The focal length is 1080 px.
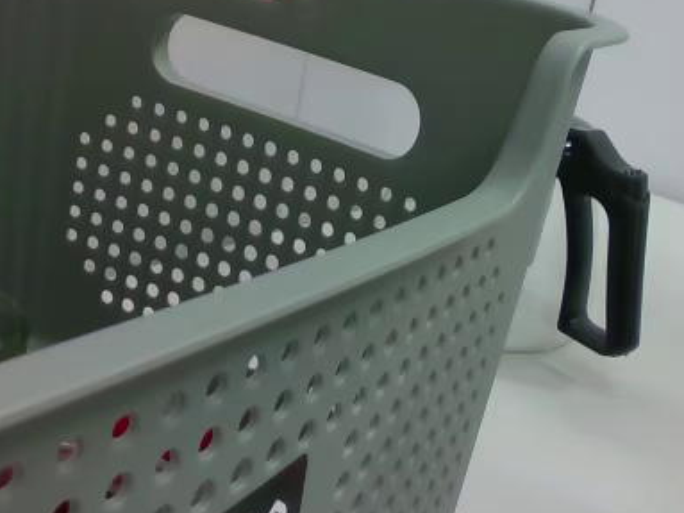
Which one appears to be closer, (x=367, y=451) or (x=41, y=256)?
(x=367, y=451)

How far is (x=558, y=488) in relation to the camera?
0.442 meters

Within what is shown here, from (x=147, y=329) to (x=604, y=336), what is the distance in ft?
1.308

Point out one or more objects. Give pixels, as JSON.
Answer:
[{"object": "black handle", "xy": [599, 243]}]

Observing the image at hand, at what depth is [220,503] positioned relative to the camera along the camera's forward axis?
0.193 metres

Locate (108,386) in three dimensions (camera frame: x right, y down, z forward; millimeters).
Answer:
(-30, 17, 144)

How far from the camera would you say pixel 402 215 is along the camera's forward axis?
368mm

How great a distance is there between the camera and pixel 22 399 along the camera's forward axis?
135mm

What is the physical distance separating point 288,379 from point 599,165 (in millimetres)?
336

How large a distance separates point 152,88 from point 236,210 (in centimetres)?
5.7

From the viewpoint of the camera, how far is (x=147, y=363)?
149 mm

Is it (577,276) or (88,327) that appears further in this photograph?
(577,276)

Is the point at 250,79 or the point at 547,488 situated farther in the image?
the point at 250,79

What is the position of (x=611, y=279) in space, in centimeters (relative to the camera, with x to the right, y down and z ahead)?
(12.7, 1.1, 51.0)

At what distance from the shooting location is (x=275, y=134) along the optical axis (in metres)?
0.394

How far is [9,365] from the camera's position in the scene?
0.460 feet

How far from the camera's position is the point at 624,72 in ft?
2.955

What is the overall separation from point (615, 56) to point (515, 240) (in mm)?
658
